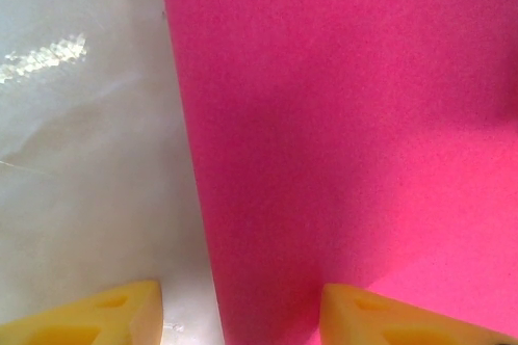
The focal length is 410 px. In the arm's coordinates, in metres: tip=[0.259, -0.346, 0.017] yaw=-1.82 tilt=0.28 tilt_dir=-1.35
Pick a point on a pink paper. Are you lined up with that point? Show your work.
Pink paper: pixel (373, 49)
Where the gripper would land: (240, 297)
Error right in the image ≈ 0.027 m
Error up in the image ≈ 0.055 m
Image right, in the arm's axes = (cos(yaw), sin(yaw)) = (cos(-1.82), sin(-1.82)) = (-0.247, -0.969)
Image up, in the arm's axes = (-sin(yaw), cos(yaw)) = (0.969, -0.247)
Move = error right · image right + error up · image up = 0.027 · (-0.247, -0.969) + 0.055 · (0.969, -0.247) = (0.047, -0.040) m
New position = tip + move = (0.259, -0.346) + (0.047, -0.040) = (0.306, -0.386) m
Distance to move = √(0.047² + (-0.040)²) = 0.062 m
Lined up (within 0.02 m)? 0.062 ≥ 0.02, so no
